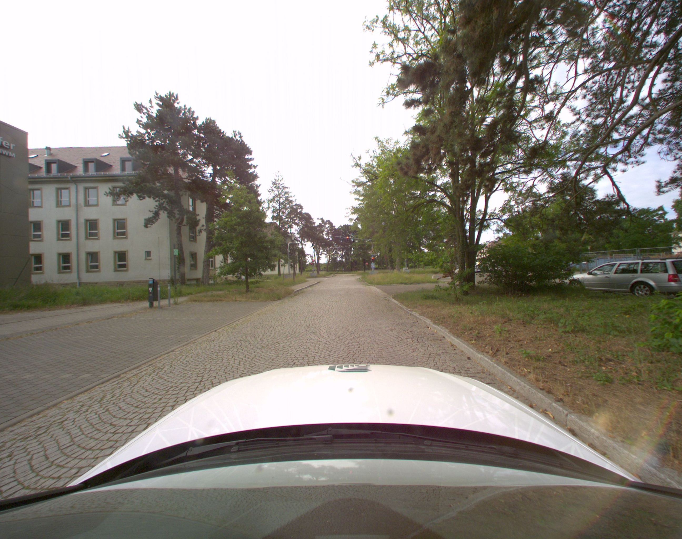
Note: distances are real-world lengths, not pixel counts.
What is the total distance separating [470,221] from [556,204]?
3.55 m

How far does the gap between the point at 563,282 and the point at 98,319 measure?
724 inches

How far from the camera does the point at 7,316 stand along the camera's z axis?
32.5ft

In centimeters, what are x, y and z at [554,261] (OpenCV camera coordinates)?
(828, -26, 1013)

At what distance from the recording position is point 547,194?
31.1ft

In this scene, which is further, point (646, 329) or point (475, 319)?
point (475, 319)

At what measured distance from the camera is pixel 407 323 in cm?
710

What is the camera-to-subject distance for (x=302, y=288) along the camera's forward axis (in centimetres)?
2214

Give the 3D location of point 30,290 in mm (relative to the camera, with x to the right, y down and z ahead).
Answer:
(-16151, 1115, 13075)

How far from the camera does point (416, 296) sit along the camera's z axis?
11170 millimetres

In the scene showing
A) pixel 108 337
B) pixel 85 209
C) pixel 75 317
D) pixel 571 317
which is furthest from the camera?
pixel 85 209

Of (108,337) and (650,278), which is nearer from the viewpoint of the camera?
(108,337)

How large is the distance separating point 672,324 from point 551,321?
2085 mm

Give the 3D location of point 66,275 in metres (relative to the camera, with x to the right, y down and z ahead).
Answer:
(-29.80, 0.84, 27.18)

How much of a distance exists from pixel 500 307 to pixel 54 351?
10.6m

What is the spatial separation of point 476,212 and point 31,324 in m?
18.5

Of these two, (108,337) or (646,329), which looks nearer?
(646,329)

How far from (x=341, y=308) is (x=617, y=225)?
10.5 metres

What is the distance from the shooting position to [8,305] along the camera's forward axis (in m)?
11.1

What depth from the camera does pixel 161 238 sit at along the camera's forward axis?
27150mm

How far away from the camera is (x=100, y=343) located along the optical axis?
6.21 m

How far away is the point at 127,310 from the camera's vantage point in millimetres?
11458

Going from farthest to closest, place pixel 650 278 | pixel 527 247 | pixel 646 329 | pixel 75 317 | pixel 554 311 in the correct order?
1. pixel 527 247
2. pixel 75 317
3. pixel 650 278
4. pixel 554 311
5. pixel 646 329
